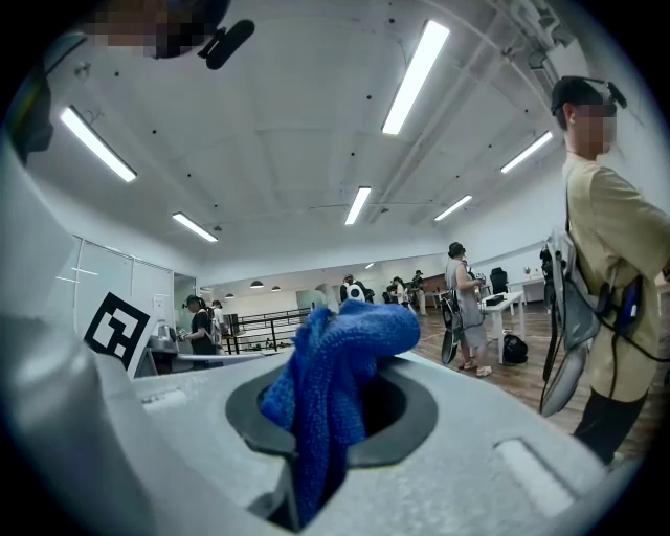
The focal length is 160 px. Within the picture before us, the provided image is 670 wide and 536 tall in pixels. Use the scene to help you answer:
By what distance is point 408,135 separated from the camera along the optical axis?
2.087 m

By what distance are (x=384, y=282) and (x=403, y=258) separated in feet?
3.474

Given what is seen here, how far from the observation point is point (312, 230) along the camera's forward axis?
15.001 ft

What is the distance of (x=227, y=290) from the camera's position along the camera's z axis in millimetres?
4864

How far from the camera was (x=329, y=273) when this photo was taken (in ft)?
17.588

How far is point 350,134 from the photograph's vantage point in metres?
2.127

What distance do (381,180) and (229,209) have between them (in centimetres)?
369.0

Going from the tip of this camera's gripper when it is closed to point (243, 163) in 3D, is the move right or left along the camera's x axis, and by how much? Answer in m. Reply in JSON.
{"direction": "left", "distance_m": 1.632}

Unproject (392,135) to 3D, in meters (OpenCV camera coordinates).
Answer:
(0.969, -2.306, 2.162)

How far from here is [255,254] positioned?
417.2cm

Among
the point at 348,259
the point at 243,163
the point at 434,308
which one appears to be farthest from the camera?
the point at 434,308

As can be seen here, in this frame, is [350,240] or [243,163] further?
[350,240]

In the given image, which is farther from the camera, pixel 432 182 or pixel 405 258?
pixel 405 258

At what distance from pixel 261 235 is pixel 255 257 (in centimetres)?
65.9

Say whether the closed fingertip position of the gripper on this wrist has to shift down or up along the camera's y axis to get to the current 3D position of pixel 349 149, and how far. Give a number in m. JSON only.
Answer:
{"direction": "up", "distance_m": 2.198}

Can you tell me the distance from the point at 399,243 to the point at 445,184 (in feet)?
7.512

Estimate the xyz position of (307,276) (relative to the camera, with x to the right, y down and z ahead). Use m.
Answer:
(-0.953, 0.249, 5.263)

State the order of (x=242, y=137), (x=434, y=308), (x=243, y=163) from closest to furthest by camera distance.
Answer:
(x=242, y=137) → (x=243, y=163) → (x=434, y=308)

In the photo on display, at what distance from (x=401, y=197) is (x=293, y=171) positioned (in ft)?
9.060

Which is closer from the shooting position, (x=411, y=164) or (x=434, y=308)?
(x=411, y=164)

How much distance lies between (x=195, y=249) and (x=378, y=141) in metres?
5.153

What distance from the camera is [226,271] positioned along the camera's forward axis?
3.952m

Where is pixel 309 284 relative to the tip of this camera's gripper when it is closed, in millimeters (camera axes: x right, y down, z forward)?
(-872, 440, 5129)

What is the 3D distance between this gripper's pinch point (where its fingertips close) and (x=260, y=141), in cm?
303.6

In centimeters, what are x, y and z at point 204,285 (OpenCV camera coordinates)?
(-374.0, 45.0, 376.8)

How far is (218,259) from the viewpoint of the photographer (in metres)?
3.958

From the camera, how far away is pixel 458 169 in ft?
8.853
